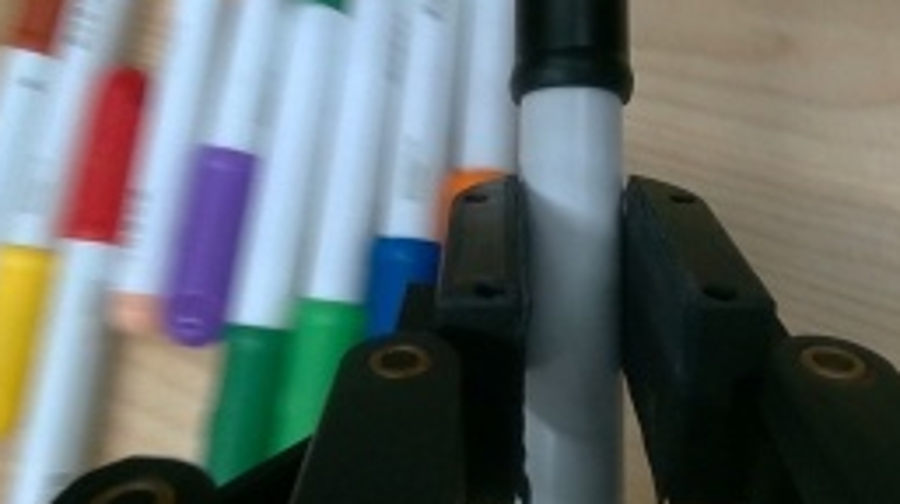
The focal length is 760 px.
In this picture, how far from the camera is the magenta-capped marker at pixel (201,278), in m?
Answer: Around 0.18m.
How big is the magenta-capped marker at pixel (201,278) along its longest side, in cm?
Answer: Probably 5cm.
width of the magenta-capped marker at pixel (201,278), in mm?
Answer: My estimate is 14mm.
